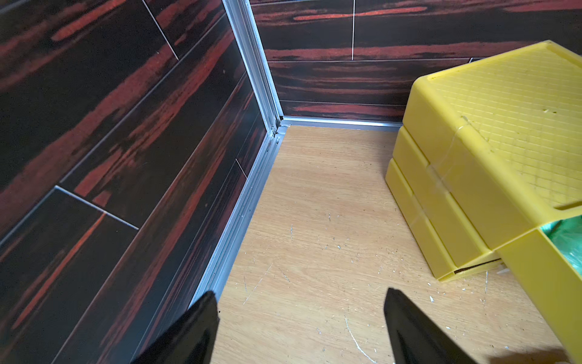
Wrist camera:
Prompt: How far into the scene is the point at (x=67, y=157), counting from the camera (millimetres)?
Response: 220 millimetres

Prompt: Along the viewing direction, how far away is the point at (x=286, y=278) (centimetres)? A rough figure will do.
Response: 38 centimetres

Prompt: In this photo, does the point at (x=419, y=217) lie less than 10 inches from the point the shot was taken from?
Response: no

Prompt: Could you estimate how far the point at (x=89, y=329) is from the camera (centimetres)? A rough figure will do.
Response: 26 centimetres

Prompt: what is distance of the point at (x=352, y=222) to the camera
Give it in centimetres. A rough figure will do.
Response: 42 centimetres

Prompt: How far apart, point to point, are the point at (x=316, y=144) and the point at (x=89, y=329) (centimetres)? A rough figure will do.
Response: 51 centimetres

